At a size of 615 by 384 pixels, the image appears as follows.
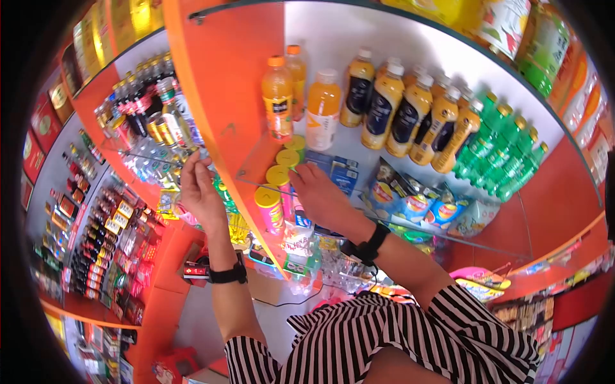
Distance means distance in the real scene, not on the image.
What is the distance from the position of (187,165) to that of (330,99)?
0.276 meters

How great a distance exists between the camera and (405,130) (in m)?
0.395

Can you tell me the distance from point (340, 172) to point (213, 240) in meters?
0.475

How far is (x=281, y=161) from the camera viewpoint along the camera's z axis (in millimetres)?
563

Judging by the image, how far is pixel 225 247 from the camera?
275 millimetres

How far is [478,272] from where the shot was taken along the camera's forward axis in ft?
1.614

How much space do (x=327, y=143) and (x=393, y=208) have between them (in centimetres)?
35.5

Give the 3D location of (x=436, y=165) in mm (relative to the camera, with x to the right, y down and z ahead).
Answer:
(296, -79, 444)

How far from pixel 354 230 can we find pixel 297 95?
0.348m

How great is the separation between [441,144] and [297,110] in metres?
0.366

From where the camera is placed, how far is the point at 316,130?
1.293ft

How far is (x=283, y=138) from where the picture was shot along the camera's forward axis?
1.431ft

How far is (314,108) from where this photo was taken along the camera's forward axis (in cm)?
35.7

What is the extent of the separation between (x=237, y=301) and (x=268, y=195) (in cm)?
30.1

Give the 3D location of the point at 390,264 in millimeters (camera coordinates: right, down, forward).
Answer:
(112, 110, 292)

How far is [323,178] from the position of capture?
36.5cm

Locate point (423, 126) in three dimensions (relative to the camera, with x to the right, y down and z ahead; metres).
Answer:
(0.230, -0.158, 0.382)

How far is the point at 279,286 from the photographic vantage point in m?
1.711
